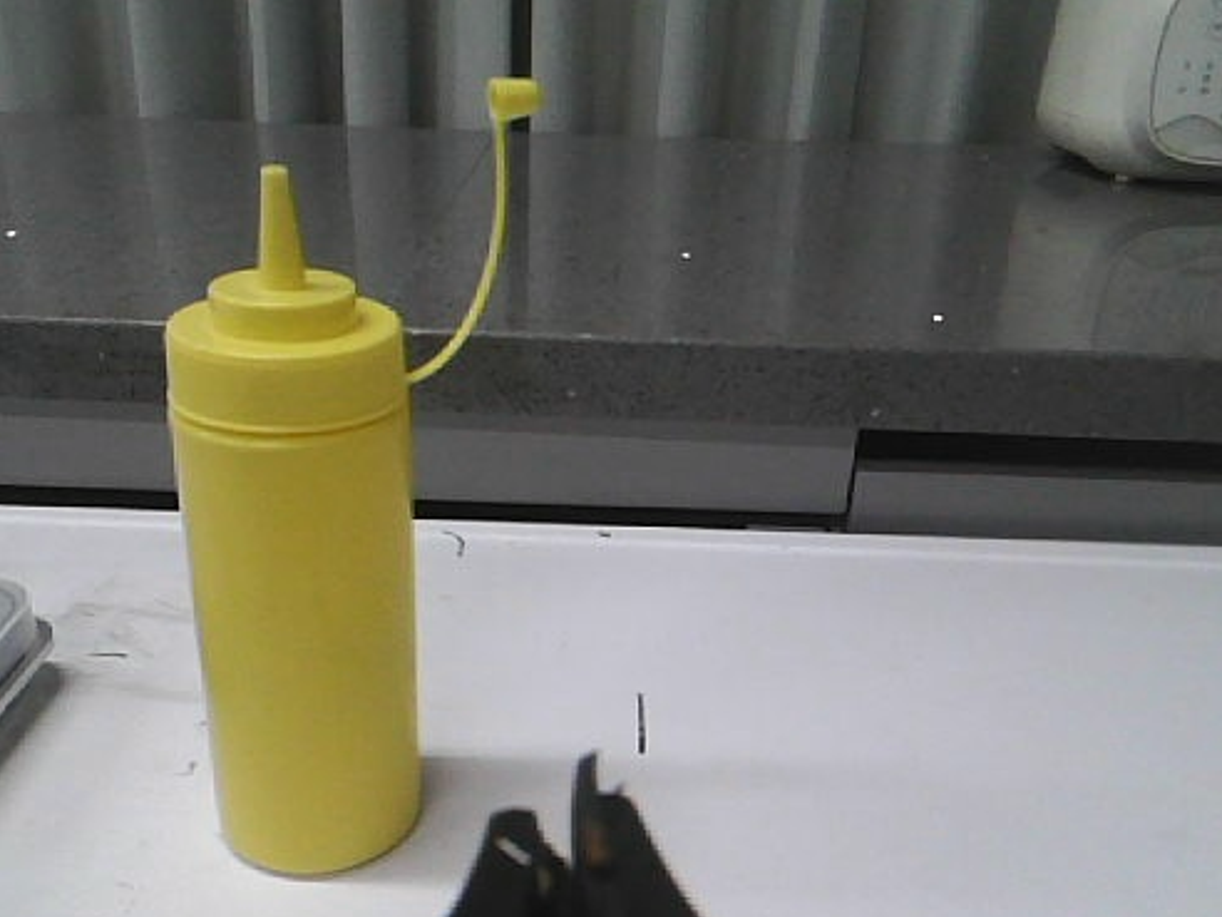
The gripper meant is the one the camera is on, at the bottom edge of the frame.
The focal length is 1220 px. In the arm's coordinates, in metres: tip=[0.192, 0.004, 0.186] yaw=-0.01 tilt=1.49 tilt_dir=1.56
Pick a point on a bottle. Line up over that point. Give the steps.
Bottle: pixel (296, 580)
Spot straight below the gripper: below the image
Gap right in the image ~ -0.071 m
Gap up in the image ~ 0.200 m
Image right, in the arm's axes = (cos(yaw), sin(yaw)) = (cos(-0.01), sin(-0.01)) = (1.000, -0.010)
Image up, in the arm's axes = (-sin(yaw), cos(yaw)) = (0.010, 1.000)
Move = gap right * image right + gap up * image up = -0.071 * (1.000, -0.010) + 0.200 * (0.010, 1.000) = (-0.069, 0.201) m
New position = tip + move = (0.192, 0.004) + (-0.069, 0.201) = (0.123, 0.205) m
Length of the move = sqrt((-0.069)**2 + 0.201**2) = 0.213 m
Already lined up (within 0.02 m)? 0.213 >= 0.02, so no
